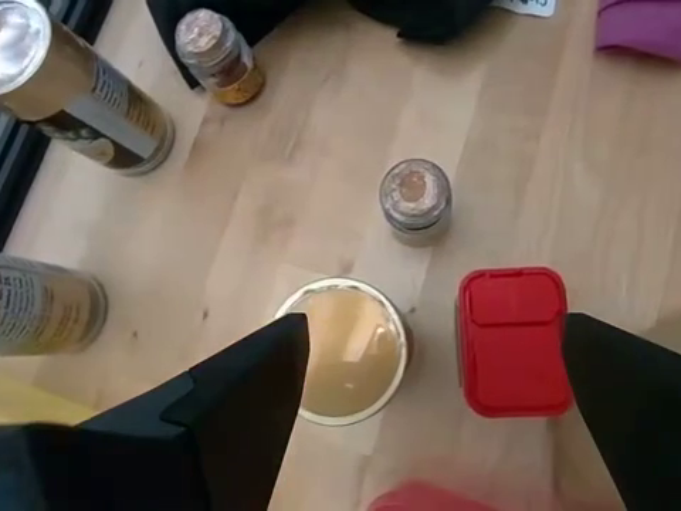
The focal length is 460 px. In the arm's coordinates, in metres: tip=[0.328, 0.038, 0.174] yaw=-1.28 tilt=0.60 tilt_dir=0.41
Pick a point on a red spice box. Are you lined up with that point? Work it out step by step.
Red spice box: pixel (512, 342)
Going straight down, the gripper lands at: (431, 361)
Gap right in the picture ≈ 0.036 m
Gap up in the picture ≈ 0.005 m
Picture right, in the arm's axes = (cos(yaw), sin(yaw)) = (cos(-1.28), sin(-1.28)) = (0.287, -0.958)
Picture up, in the arm's axes = (-sin(yaw), cos(yaw)) = (0.958, 0.287)
Move = gap right · picture right + gap up · picture up = 0.036 · (0.287, -0.958) + 0.005 · (0.958, 0.287) = (0.015, -0.033) m
Goal = tip + move = (0.328, 0.038) + (0.015, -0.033) = (0.343, 0.005) m
Length of the move = √(0.015² + (-0.033)²) = 0.036 m
Lined up (within 0.02 m)? 0.036 ≥ 0.02, so no
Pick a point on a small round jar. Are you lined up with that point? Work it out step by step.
Small round jar: pixel (416, 199)
Going straight down, the gripper lands at: (431, 361)
Gap right in the picture ≈ -0.007 m
Gap up in the picture ≈ 0.082 m
Picture right, in the arm's axes = (cos(yaw), sin(yaw)) = (cos(-1.28), sin(-1.28)) = (0.287, -0.958)
Picture up, in the arm's axes = (-sin(yaw), cos(yaw)) = (0.958, 0.287)
Move = gap right · picture right + gap up · picture up = -0.007 · (0.287, -0.958) + 0.082 · (0.958, 0.287) = (0.077, 0.030) m
Goal = tip + move = (0.328, 0.038) + (0.077, 0.030) = (0.405, 0.068) m
Length of the move = √(0.077² + 0.030²) = 0.083 m
Lined up (within 0.02 m)? 0.083 ≥ 0.02, so no
